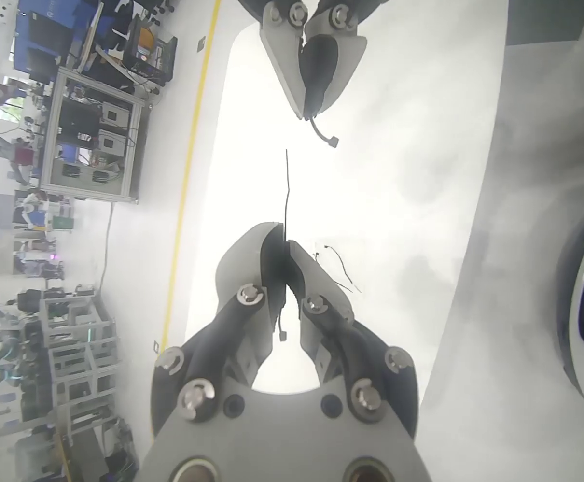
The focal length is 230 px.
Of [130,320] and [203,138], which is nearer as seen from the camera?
[203,138]

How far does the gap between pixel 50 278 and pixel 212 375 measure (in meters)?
7.074

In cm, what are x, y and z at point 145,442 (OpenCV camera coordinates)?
(-174.4, 239.0, 247.8)

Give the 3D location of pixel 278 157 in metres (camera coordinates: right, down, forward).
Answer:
(-0.027, -0.172, 0.476)

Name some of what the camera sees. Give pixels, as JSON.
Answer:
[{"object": "zip tie", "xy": [286, 179]}]

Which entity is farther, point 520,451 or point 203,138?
point 203,138

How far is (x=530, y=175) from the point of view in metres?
0.700

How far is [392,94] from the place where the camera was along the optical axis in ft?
1.110

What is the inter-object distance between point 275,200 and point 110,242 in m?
4.204

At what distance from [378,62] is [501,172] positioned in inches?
27.33

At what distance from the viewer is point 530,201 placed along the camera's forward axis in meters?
0.699

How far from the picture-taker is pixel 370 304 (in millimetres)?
341

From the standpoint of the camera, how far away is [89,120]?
8.077ft

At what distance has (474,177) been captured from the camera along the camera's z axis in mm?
272

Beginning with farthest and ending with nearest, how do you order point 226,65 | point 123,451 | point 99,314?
point 99,314 > point 123,451 > point 226,65

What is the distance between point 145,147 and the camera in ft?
9.150

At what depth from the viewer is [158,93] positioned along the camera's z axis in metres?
2.612

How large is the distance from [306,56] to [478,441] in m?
1.166
